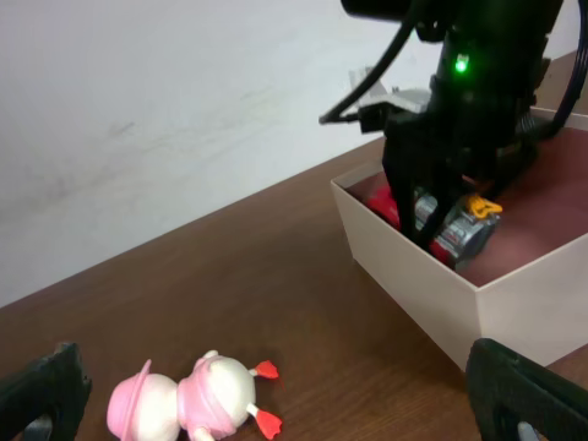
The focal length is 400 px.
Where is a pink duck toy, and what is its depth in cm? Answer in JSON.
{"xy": [203, 406], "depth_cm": 26.9}
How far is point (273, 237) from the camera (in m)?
0.508
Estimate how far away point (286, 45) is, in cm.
57.0
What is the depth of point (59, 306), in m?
0.540
